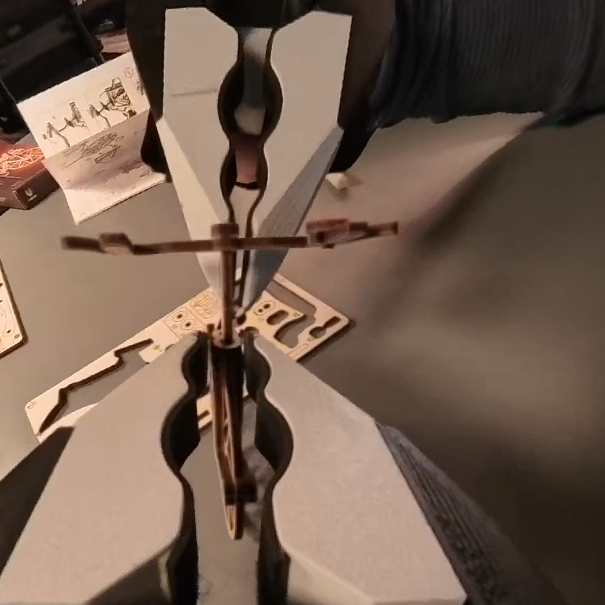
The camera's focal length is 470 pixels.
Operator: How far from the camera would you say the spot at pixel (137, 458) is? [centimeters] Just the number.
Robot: 8.0
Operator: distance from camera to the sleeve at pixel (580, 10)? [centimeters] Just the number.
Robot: 30.6
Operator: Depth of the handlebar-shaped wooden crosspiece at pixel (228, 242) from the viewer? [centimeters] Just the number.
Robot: 13.3
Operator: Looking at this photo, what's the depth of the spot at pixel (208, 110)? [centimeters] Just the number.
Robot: 16.2
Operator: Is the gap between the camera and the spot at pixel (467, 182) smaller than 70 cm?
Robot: yes
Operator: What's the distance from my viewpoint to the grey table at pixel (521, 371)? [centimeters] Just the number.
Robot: 21.0
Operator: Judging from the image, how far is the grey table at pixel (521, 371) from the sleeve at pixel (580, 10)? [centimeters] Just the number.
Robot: 20.9
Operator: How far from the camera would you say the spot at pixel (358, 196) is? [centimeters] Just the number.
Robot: 34.4
